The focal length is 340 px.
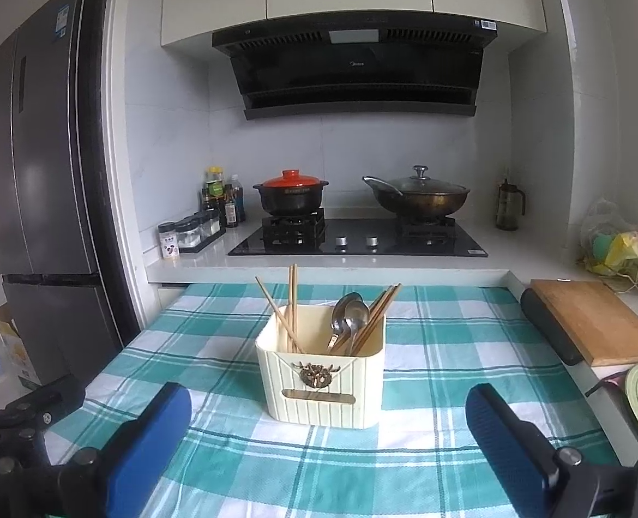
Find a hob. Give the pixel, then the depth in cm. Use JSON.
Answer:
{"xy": [360, 238], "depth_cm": 106.4}

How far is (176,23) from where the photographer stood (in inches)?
33.82

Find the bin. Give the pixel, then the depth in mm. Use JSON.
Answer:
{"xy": [319, 377], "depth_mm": 389}

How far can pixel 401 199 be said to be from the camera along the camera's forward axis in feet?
3.118

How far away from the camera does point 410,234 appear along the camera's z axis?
102.3 cm

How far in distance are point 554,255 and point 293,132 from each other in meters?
1.070

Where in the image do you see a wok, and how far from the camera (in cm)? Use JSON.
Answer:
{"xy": [420, 197], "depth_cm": 92.6}

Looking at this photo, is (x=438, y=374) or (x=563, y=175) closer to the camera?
(x=438, y=374)

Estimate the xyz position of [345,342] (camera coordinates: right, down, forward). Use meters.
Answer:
(0.039, 0.121, 0.475)

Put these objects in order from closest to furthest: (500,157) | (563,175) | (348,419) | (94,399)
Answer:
(348,419), (94,399), (563,175), (500,157)

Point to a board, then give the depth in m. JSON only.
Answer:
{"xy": [597, 320], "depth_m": 0.460}

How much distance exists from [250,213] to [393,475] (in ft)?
4.145

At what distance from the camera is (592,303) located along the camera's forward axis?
517 mm

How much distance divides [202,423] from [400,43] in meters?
1.195

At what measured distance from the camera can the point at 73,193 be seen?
828 millimetres

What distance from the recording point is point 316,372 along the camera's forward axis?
1.272ft

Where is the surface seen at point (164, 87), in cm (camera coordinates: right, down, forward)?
(-53.0, -59.9, 95.8)

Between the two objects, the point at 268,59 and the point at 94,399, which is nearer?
the point at 94,399

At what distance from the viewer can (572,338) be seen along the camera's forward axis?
0.442 meters

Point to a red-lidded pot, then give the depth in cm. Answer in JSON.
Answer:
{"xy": [289, 194], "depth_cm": 105.0}

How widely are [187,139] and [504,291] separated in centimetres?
118.1

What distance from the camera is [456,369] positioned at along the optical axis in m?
0.516
